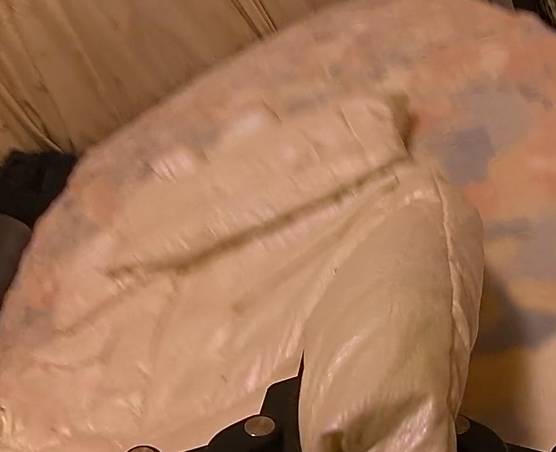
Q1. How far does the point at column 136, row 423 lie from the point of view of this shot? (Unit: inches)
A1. 16 in

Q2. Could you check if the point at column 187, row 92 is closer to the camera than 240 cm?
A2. yes

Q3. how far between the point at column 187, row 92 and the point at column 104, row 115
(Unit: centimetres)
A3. 70 cm

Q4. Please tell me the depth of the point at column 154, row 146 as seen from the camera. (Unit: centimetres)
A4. 109 cm

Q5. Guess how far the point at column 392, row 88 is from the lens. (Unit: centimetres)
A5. 71 cm

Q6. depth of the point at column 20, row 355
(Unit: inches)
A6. 26 in

